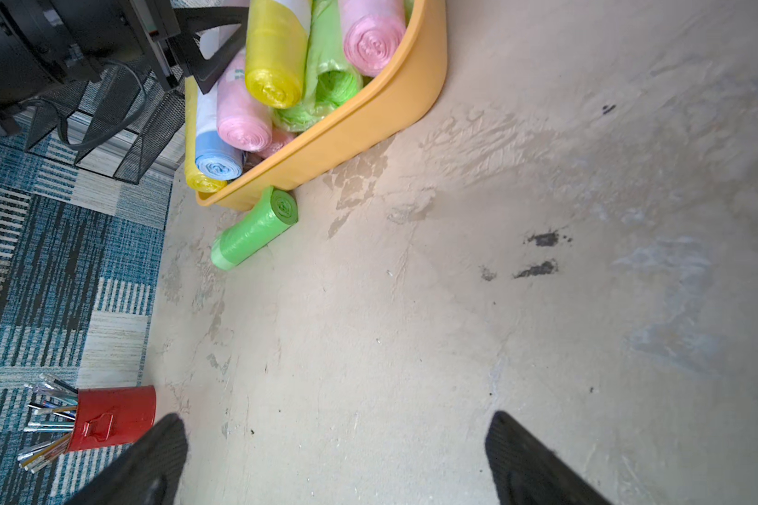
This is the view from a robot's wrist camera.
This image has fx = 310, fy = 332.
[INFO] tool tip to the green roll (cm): 30.8
